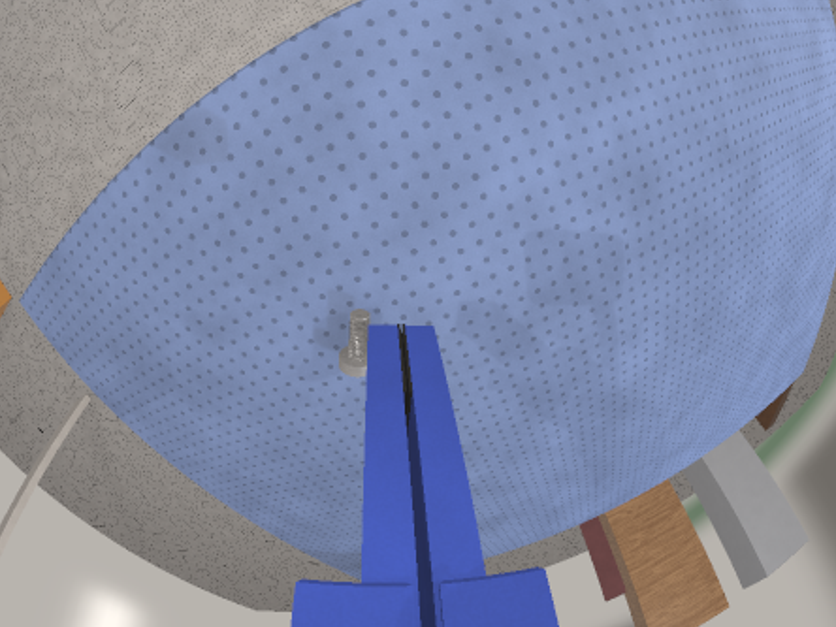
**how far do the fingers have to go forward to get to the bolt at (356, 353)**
0.072 meters

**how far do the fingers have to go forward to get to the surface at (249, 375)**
0.087 meters

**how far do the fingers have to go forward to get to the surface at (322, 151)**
0.088 meters

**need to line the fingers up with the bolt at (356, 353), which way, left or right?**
Left

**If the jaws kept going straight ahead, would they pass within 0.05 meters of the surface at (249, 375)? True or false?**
False

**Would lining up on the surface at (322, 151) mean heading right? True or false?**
False

